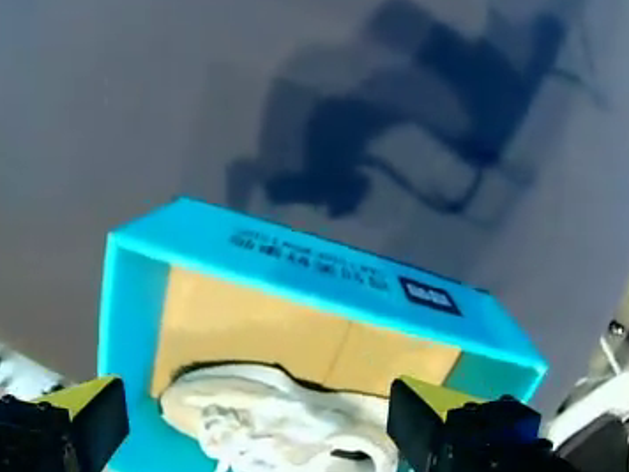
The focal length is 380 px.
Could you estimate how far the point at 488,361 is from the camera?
1.152 ft

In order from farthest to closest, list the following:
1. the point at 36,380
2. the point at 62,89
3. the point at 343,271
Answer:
the point at 36,380 > the point at 62,89 > the point at 343,271

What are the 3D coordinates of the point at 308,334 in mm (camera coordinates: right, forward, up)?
(-5, 409, -111)

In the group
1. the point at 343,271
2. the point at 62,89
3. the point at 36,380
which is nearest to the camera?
the point at 343,271

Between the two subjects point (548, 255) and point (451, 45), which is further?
point (548, 255)

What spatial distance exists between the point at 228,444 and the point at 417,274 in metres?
0.260

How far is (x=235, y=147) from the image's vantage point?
36.0 cm

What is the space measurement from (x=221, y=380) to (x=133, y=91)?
33.4cm

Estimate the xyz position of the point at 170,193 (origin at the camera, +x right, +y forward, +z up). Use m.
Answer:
(-0.151, 0.373, 0.046)

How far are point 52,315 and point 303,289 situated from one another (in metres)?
0.403

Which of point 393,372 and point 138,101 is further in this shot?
point 393,372

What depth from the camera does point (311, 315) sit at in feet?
1.322

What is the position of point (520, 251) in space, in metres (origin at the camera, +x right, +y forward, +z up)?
(0.236, 0.380, -0.017)

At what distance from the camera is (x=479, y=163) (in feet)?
1.170

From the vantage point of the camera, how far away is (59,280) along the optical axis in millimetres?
407

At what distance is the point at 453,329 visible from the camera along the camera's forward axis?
268 mm

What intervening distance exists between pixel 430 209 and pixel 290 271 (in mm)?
174

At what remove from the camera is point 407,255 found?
1.263 ft

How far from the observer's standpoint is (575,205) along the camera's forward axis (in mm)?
364

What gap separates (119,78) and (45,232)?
0.732 feet

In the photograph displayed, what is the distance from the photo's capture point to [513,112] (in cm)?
34.1

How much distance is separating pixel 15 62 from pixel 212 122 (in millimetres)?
301

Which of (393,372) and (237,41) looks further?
(393,372)
